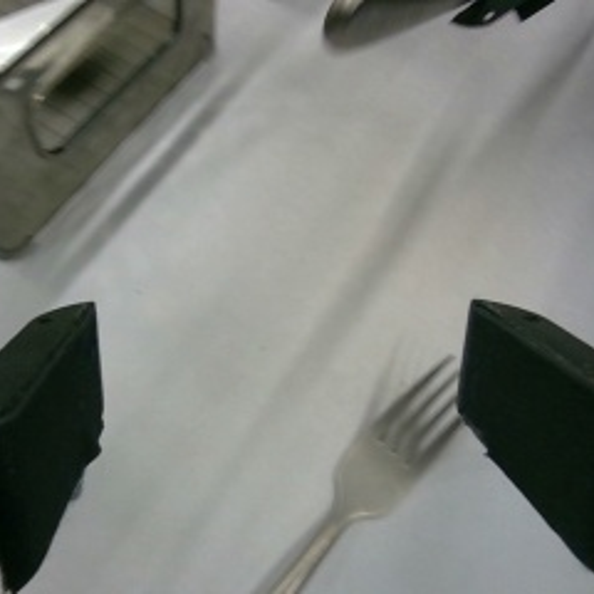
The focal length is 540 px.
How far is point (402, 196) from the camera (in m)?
0.237
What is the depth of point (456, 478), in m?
0.192
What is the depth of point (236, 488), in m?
0.188
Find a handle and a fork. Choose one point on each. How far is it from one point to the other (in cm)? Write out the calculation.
Handle: at (332, 525), depth ≈ 18.4 cm
Fork: at (394, 449), depth ≈ 19.5 cm
Difference across the image ≈ 3.4 cm
Depth difference = 19.5 - 18.4 = 1.1 cm
Distance = √(difference across the image² + depth difference²) = √(3.4² + 1.1²) = 3.6 cm
